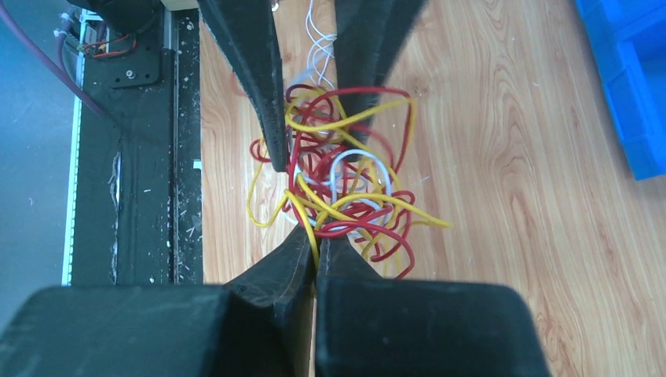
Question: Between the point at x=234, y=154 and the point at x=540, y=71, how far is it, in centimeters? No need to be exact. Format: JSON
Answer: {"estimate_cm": 38}

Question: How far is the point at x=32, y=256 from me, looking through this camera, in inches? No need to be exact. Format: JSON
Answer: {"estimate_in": 16}

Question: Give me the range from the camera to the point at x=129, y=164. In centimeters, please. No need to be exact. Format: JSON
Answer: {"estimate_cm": 41}

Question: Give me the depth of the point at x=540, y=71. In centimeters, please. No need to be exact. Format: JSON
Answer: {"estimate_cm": 40}

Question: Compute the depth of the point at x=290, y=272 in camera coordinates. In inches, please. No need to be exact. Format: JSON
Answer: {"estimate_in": 3}

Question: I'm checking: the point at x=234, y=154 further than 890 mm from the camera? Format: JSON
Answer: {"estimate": false}

